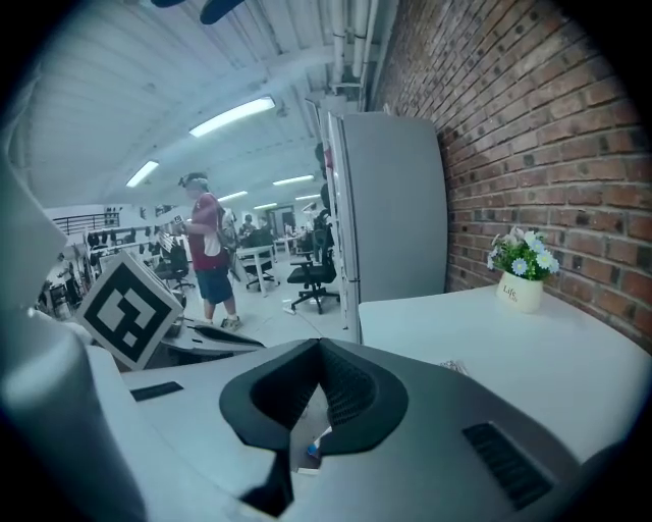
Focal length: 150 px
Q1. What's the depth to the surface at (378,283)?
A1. roughly 2.4 ft

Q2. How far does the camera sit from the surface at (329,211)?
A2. roughly 5.3 ft

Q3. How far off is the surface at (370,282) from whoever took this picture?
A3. roughly 2.4 ft

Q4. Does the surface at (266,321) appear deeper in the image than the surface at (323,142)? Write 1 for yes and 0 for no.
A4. 1

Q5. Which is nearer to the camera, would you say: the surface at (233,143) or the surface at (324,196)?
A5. the surface at (324,196)

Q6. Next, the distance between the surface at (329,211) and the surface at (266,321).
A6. roughly 4.7 ft

